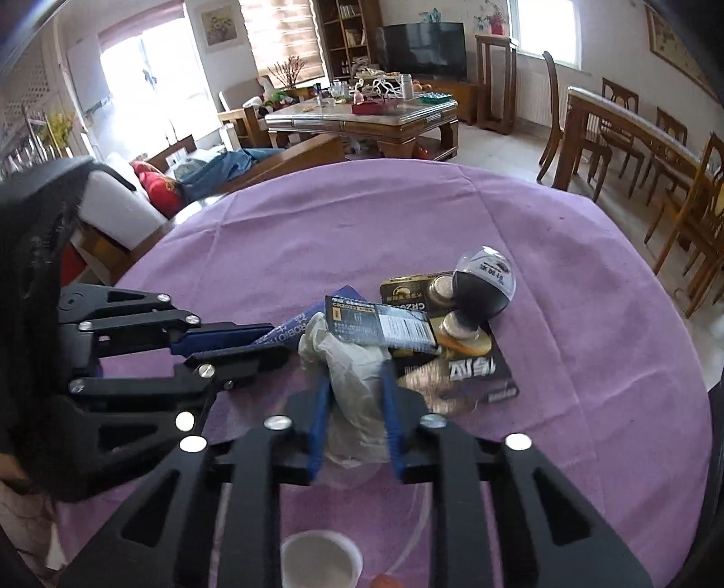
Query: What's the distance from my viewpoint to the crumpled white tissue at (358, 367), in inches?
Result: 4.4
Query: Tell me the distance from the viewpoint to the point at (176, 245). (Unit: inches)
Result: 10.3
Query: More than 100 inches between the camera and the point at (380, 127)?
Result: No.
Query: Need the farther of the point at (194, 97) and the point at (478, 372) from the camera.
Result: point at (194, 97)
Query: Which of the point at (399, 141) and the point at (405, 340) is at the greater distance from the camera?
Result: point at (399, 141)
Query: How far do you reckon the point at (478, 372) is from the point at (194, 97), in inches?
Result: 150.0
